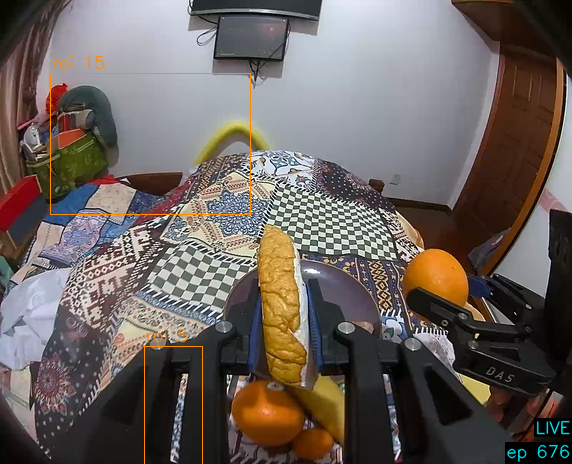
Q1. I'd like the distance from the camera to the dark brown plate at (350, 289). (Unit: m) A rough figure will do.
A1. 0.29

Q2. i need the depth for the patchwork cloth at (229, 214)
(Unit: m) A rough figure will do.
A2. 0.42

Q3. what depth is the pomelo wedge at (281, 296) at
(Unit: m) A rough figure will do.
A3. 0.10

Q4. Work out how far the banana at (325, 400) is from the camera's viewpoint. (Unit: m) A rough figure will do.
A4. 0.14

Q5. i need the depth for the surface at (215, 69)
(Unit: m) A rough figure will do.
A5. 0.97

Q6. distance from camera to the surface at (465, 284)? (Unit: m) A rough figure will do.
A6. 0.13

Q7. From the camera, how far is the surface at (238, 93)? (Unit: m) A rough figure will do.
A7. 1.09

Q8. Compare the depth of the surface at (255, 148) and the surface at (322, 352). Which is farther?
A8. surface at (255, 148)

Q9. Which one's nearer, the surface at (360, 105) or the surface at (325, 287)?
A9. surface at (325, 287)

